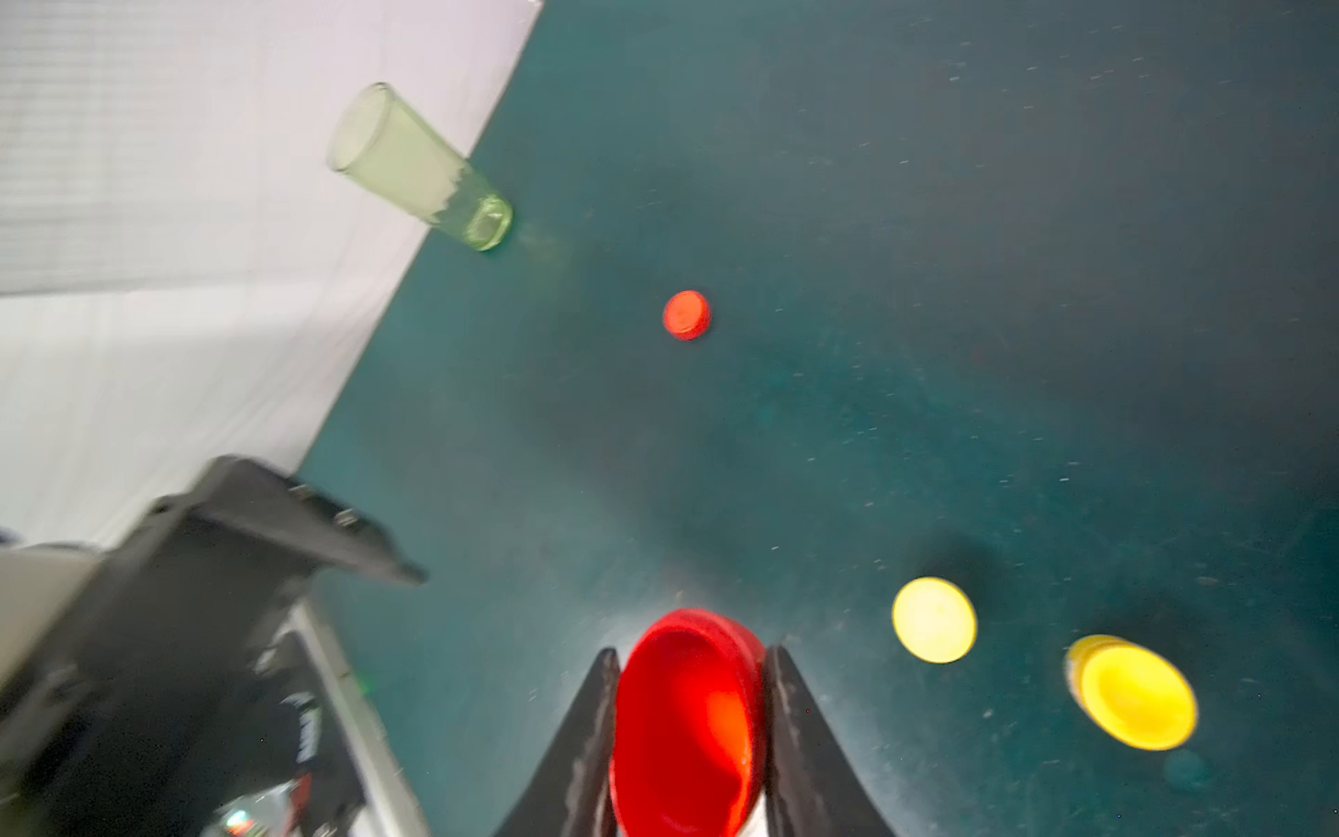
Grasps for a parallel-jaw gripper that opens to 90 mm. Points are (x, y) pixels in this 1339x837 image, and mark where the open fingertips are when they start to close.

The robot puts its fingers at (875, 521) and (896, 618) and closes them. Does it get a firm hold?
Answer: No

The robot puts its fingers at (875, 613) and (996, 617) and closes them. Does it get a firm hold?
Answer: Yes

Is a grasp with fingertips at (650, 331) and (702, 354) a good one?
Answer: No

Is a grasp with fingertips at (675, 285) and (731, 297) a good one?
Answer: No

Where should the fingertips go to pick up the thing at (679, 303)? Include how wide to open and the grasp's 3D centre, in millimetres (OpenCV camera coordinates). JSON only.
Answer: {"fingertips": [[664, 346], [714, 291]], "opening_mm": 55, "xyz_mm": [7, -66, 368]}

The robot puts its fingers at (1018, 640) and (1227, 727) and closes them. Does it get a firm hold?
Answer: Yes

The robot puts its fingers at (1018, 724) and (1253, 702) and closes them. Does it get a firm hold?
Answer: Yes

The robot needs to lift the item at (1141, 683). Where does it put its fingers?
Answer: [[1087, 744], [1138, 619]]

